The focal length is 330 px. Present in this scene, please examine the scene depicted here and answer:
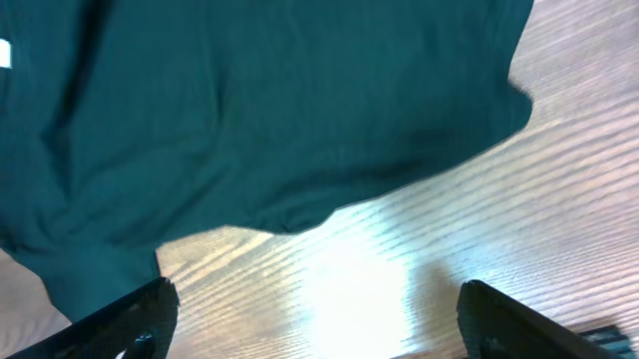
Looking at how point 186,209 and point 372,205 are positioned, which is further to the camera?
point 186,209

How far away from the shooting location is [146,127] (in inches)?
13.61

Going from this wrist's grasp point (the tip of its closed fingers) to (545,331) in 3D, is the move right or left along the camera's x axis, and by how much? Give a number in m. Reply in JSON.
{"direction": "right", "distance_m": 0.045}

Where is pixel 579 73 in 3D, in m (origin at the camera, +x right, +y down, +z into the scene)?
(0.217, -0.087, 0.264)

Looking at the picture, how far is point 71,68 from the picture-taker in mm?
346

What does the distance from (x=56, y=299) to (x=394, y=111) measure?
484 mm

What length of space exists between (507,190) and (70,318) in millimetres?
543

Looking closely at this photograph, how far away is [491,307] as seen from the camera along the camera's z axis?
0.254ft

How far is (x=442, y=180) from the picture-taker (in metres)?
0.30

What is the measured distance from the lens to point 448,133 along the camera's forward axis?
11.51 inches

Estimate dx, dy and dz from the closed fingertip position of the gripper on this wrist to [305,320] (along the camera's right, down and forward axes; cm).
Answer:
(-1.3, 12.5, 26.8)

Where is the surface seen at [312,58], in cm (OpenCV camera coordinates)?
(-0.4, -11.1, 30.1)

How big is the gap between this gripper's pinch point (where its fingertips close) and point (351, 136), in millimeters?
229

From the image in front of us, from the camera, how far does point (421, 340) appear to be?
1.121 feet

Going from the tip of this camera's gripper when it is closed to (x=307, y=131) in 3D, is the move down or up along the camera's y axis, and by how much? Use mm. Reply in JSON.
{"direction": "up", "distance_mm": 81}

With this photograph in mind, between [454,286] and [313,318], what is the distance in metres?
0.15

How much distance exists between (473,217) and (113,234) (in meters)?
0.40

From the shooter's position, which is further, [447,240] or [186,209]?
[186,209]

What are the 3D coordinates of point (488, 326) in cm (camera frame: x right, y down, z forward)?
(4.2, 3.7, 7.9)

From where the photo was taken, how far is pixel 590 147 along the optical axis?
0.900ft

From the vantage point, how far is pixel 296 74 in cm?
30.6

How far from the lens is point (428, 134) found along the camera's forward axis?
11.65 inches

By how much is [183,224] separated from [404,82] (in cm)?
27.7

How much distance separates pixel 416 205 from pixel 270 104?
0.569 ft

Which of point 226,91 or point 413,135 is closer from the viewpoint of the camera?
point 413,135
